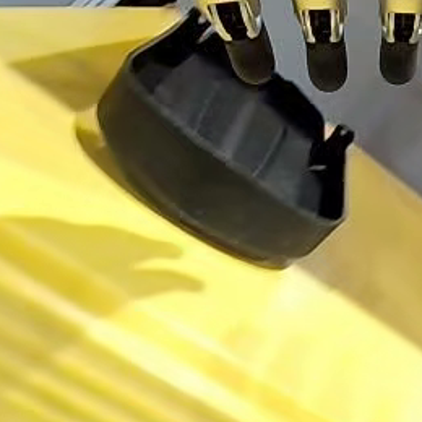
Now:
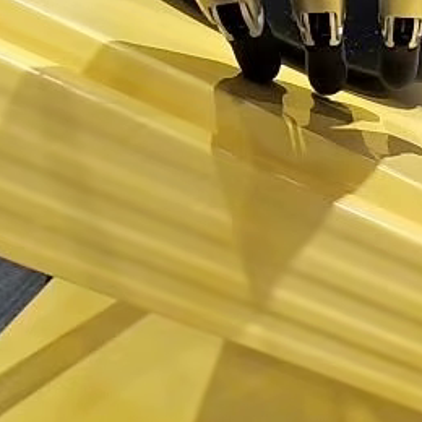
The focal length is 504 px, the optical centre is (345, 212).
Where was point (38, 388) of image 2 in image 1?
out of view
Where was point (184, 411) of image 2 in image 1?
out of view
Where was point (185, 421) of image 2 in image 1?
out of view
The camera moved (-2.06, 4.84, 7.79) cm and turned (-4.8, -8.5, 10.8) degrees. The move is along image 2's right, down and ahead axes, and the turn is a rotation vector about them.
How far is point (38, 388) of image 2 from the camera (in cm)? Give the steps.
In image 1: out of view, so can't triangulate
Depth by eye ≈ 40.7 cm
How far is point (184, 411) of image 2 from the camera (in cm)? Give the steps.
In image 1: out of view, so can't triangulate
Depth by eye ≈ 43.8 cm
